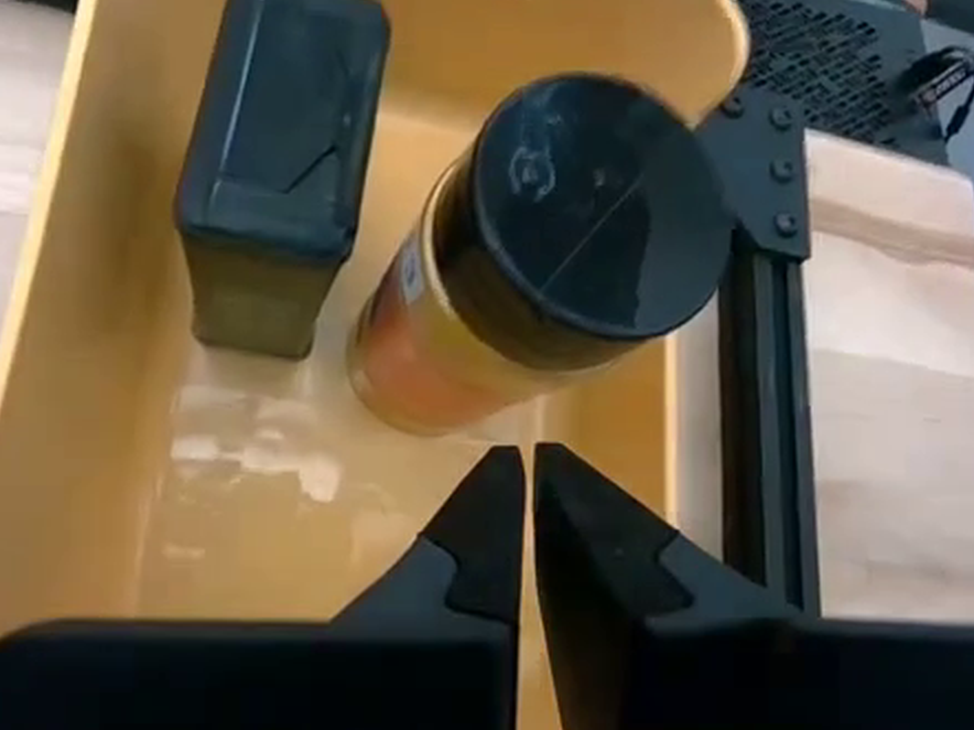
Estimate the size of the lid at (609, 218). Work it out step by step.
Real span ≈ 4.3 cm
Edges: (516, 93), (686, 320)
Apparent span = √((686 − 516)² + (320 − 93)²) = 284 px
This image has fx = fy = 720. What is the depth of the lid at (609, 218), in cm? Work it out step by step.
Depth = focal length × real span ÷ apparent span = 720 × 4.3 ÷ 284 = 10.9 cm
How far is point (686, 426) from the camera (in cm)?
23.1
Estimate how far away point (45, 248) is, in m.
0.114
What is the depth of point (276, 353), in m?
0.190
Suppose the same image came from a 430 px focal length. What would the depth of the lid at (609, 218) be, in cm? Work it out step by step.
Depth = focal length × real span ÷ apparent span = 430 × 4.3 ÷ 284 = 6.5 cm
